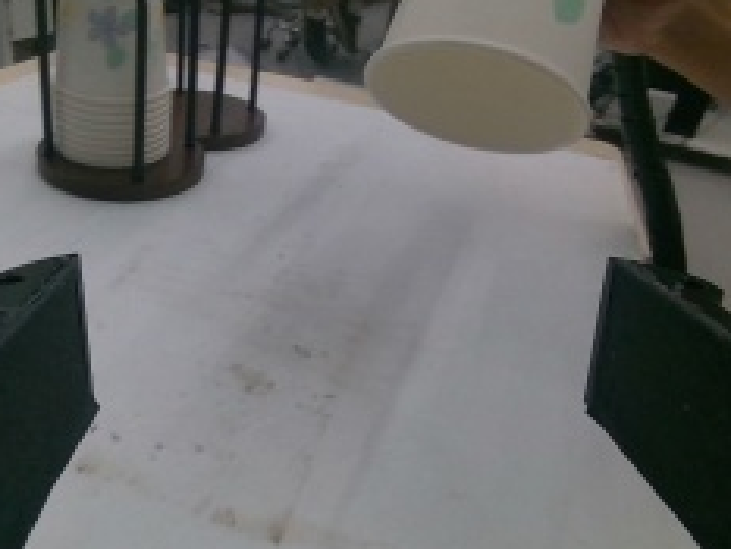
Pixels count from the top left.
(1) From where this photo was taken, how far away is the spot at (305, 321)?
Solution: About 32.0 cm from the camera.
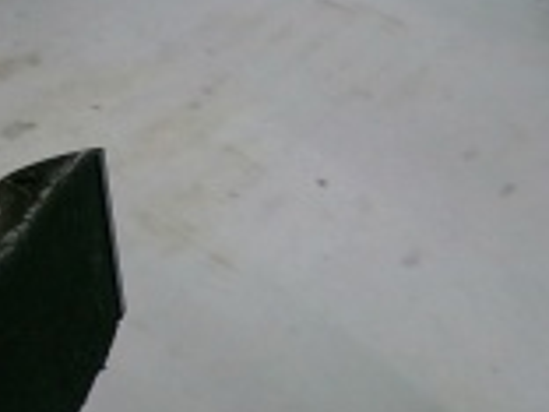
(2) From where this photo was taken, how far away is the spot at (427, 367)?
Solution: About 14.9 cm from the camera.
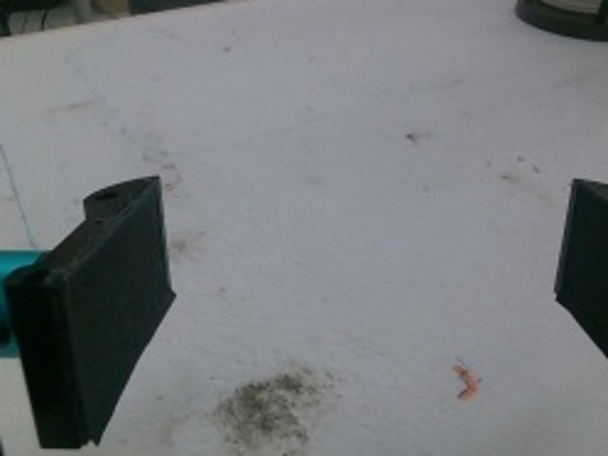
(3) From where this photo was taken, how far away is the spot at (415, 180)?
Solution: About 22.9 cm from the camera.
